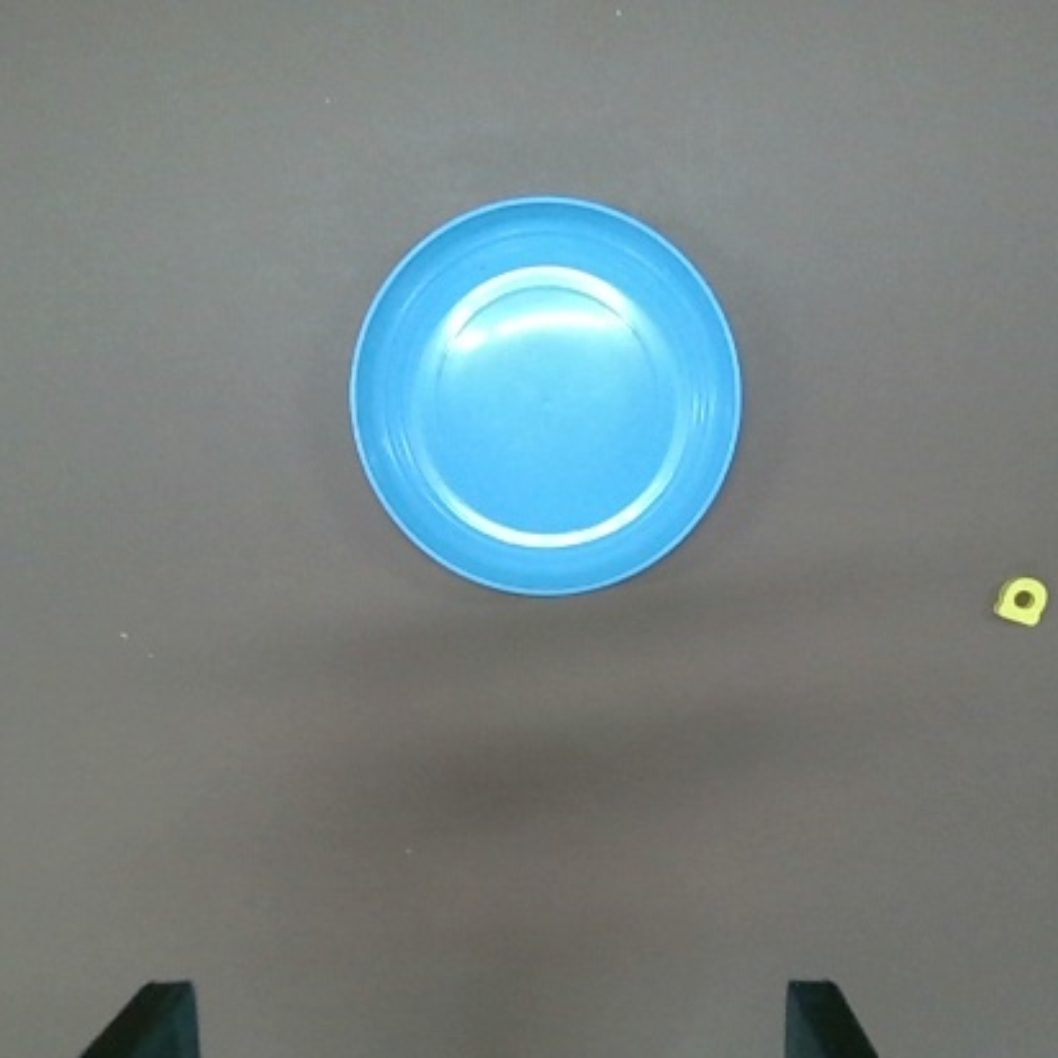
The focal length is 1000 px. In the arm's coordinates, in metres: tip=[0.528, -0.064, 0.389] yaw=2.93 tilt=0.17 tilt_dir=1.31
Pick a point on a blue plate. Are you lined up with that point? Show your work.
Blue plate: pixel (545, 396)
Going straight down, the gripper lands at: (543, 559)
Offset right in the picture ≈ 0.002 m
Offset up in the picture ≈ 0.085 m
Picture right, in the arm's axes = (cos(yaw), sin(yaw)) = (cos(2.93), sin(2.93)) = (-0.978, 0.210)
Picture up, in the arm's axes = (-sin(yaw), cos(yaw)) = (-0.210, -0.978)
Move = offset right * picture right + offset up * picture up = 0.002 * (-0.978, 0.210) + 0.085 * (-0.210, -0.978) = (-0.020, -0.083) m
Target = tip + move = (0.528, -0.064) + (-0.020, -0.083) = (0.508, -0.147) m
Distance to move = sqrt((-0.020)^2 + (-0.083)^2) = 0.085 m
Lined up (within 0.02 m)? 0.085 >= 0.02, so no
